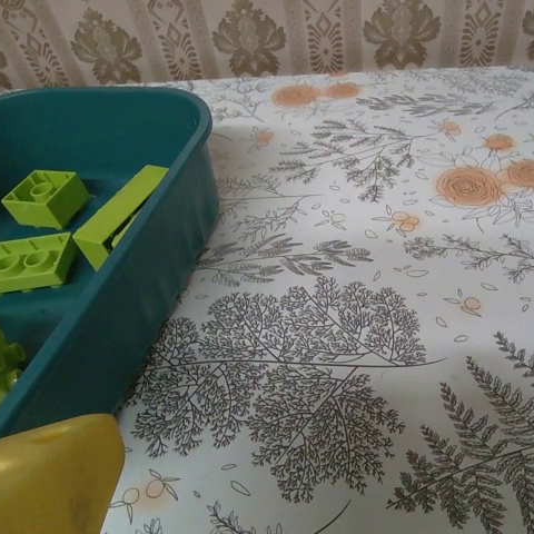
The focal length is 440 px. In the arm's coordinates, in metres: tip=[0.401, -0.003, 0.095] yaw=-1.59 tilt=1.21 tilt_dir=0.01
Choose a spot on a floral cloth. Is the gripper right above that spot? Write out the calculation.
Floral cloth: at (442, 261)
Where the gripper would land: (354, 529)
Offset right in the image ≈ 0.053 m
Offset up in the image ≈ 0.123 m
Image right, in the arm's axes = (cos(yaw), sin(yaw)) = (cos(-1.59), sin(-1.59)) = (-0.019, -1.000)
Image up, in the arm's axes = (-sin(yaw), cos(yaw)) = (1.000, -0.019)
Move = offset right · image right + offset up · image up = 0.053 · (-0.019, -1.000) + 0.123 · (1.000, -0.019) = (0.122, -0.055) m
Goal = tip + move = (0.401, -0.003) + (0.122, -0.055) = (0.523, -0.058) m
Length of the move = √(0.122² + (-0.055)²) = 0.134 m
Lined up (within 0.02 m)? 0.134 ≥ 0.02, so no
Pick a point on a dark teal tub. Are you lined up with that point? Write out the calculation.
Dark teal tub: at (88, 330)
Where the gripper would land: (354, 529)
Offset right in the image ≈ -0.087 m
Offset up in the image ≈ 0.048 m
Image right, in the arm's axes = (cos(yaw), sin(yaw)) = (cos(-1.59), sin(-1.59)) = (-0.019, -1.000)
Image up, in the arm's axes = (-sin(yaw), cos(yaw)) = (1.000, -0.019)
Move = offset right · image right + offset up · image up = -0.087 · (-0.019, -1.000) + 0.048 · (1.000, -0.019) = (0.050, 0.086) m
Goal = tip + move = (0.401, -0.003) + (0.050, 0.086) = (0.451, 0.083) m
Length of the move = √(0.050² + 0.086²) = 0.099 m
Lined up (within 0.02 m)? 0.099 ≥ 0.02, so no
